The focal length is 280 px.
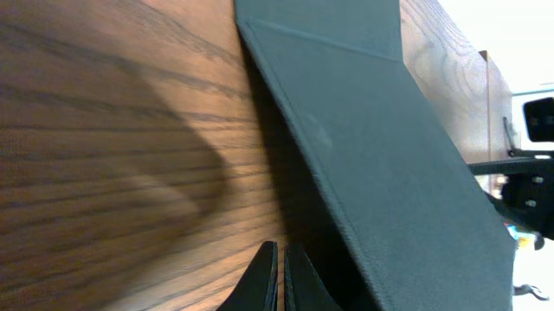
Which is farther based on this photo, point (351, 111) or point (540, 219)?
point (540, 219)

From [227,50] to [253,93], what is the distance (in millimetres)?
21

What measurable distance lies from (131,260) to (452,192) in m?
0.187

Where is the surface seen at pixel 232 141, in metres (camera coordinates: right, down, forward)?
(-0.019, -0.006, 0.117)

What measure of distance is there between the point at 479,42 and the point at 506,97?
2.457 feet

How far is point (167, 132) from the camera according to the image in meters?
0.096

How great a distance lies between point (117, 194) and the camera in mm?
84

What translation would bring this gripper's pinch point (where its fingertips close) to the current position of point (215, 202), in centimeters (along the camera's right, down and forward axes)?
(-2.4, -1.6, 1.5)

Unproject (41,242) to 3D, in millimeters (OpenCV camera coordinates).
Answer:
(-61, 22, 71)

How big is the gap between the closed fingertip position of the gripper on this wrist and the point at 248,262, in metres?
0.032

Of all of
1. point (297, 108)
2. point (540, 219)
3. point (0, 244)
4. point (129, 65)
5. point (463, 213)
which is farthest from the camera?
point (540, 219)

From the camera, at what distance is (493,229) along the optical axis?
0.201 meters

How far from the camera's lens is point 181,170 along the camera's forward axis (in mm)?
100

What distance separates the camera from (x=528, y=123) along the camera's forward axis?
279 millimetres

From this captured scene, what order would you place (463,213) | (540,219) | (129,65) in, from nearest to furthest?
(129,65)
(463,213)
(540,219)

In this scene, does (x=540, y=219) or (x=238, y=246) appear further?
(x=540, y=219)

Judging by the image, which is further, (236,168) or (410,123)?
(410,123)

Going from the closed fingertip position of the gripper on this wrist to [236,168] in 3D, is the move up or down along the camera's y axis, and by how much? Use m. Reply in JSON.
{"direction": "up", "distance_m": 0.028}

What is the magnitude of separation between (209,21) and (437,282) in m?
0.143

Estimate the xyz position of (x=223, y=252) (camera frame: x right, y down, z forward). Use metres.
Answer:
(-0.022, 0.039, 0.113)

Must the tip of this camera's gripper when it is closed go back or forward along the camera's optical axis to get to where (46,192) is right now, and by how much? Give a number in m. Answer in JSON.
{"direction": "back", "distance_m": 0.024}

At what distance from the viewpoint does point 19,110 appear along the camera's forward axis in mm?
68

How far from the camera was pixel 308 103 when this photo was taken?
123 mm

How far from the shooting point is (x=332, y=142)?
0.392 feet

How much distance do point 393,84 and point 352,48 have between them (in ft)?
0.154

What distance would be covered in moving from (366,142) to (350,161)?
0.023m

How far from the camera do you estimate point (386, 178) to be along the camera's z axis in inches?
5.24
